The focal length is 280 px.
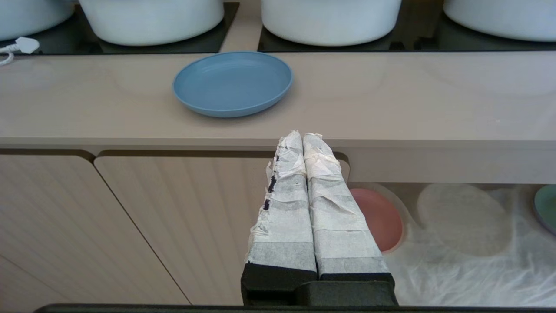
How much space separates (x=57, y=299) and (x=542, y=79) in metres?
1.37

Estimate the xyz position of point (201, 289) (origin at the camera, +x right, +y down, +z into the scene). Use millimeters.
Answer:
(-215, 359, 785)

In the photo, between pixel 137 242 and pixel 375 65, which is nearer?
pixel 375 65

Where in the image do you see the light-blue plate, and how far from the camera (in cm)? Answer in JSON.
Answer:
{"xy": [233, 83], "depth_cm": 50.2}

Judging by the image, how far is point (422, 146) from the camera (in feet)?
1.33

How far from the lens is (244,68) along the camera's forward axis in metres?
0.53

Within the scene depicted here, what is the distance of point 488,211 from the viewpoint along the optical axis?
0.79 m

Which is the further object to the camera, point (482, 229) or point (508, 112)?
point (482, 229)

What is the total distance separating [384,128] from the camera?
1.363ft

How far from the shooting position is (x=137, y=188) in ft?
1.57

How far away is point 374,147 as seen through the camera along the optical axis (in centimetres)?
40.9

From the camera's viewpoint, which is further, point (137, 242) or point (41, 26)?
point (41, 26)

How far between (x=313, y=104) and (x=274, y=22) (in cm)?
26.9

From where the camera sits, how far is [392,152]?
414 mm

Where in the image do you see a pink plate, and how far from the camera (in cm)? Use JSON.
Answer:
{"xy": [380, 217], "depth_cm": 78.1}

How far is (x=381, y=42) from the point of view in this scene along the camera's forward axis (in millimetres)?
609

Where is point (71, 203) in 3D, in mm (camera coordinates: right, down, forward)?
(-383, 80, 519)

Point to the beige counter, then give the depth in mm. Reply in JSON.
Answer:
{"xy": [391, 100], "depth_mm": 464}

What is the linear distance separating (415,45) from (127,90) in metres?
0.58

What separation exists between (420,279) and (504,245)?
9.43 inches
